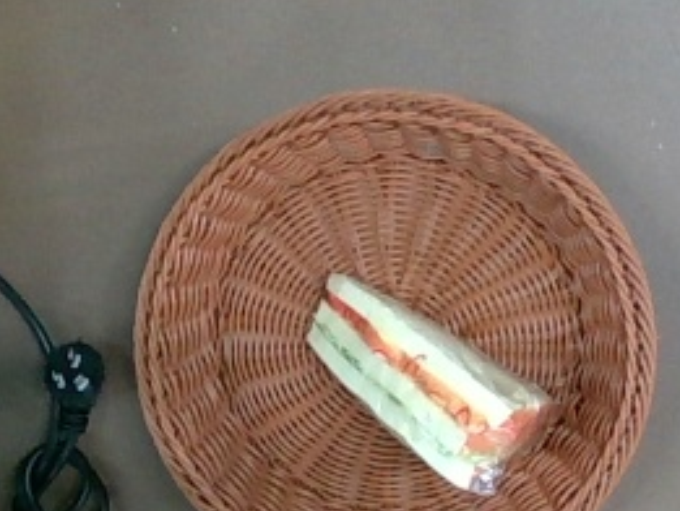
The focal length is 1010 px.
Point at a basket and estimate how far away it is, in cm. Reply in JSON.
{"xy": [425, 194], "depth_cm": 58.6}
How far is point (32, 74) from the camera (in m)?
0.597
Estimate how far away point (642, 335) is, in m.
0.555
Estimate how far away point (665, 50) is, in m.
0.580
